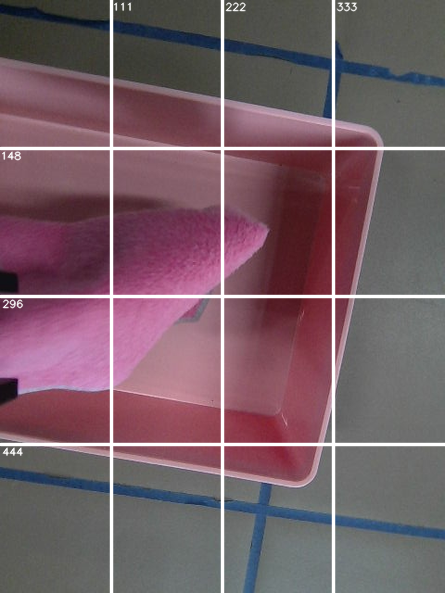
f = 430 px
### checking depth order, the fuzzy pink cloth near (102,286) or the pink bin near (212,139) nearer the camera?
fuzzy pink cloth

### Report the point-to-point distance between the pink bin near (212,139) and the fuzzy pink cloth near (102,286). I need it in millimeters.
195

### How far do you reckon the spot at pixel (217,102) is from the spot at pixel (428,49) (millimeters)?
221

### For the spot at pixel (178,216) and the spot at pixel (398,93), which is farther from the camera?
spot at pixel (398,93)

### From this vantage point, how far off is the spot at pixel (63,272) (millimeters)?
200

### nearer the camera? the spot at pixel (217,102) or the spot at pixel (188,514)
spot at pixel (217,102)

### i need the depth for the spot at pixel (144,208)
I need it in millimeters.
374

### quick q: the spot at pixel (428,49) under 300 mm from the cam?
No

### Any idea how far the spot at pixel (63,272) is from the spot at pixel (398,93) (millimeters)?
326

